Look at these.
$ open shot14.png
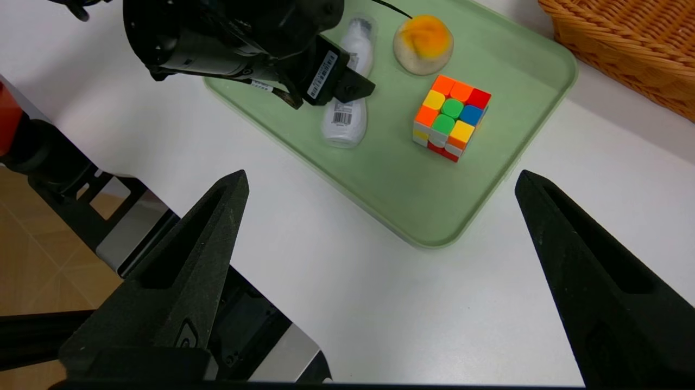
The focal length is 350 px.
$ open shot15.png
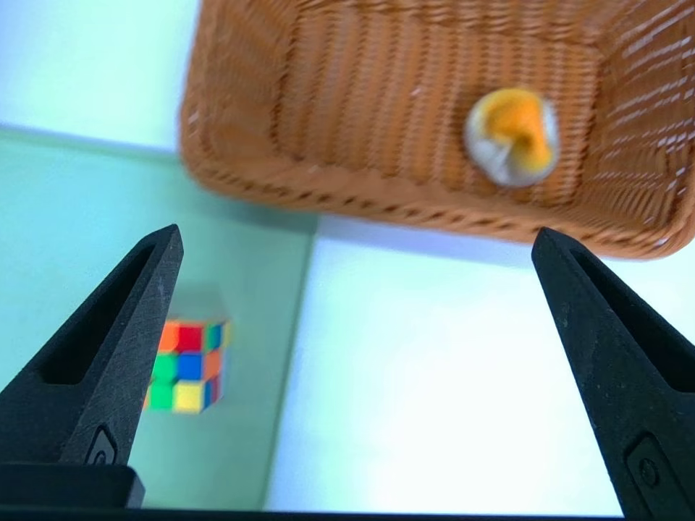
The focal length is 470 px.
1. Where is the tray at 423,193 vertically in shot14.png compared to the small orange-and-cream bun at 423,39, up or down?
down
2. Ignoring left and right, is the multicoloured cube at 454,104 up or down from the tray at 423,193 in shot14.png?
up
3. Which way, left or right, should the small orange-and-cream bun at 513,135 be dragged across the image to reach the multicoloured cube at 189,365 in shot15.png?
left
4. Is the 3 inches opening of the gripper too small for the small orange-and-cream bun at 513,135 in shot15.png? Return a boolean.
false
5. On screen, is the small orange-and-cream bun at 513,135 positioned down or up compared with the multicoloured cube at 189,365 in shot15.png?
up
